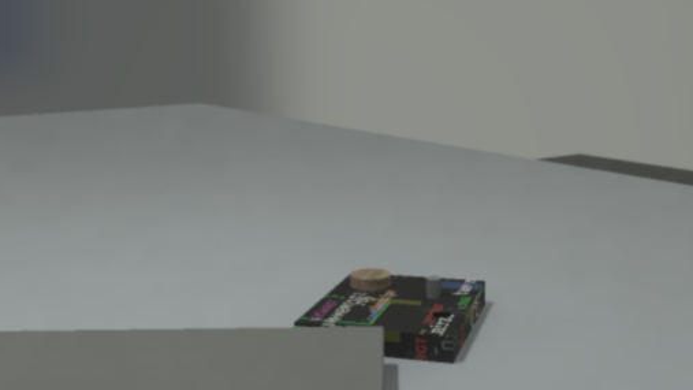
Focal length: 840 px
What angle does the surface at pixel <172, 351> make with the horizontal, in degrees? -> About 0°
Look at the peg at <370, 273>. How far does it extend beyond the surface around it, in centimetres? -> About 0.6 cm
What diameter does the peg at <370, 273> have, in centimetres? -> About 2.2 cm
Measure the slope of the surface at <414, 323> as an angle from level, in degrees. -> About 0°
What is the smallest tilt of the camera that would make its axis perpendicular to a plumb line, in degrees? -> About 11°
